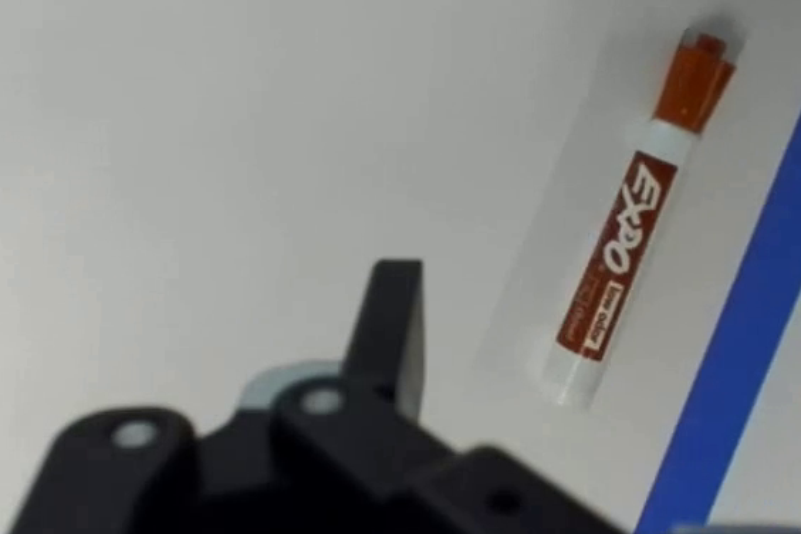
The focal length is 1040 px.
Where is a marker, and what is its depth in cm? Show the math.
Pixel: (702, 71)
Opposite edges: (558, 400), (714, 38)
Span in the image = √((714 − 558)² + (400 − 38)²) = 394 px
Actual span ≈ 12.5 cm
Depth = focal length × actual span / span in the image = 1040 × 12.5 / 394 = 33.0 cm
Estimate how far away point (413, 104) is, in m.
0.310
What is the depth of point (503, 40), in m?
0.311
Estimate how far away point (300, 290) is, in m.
0.314
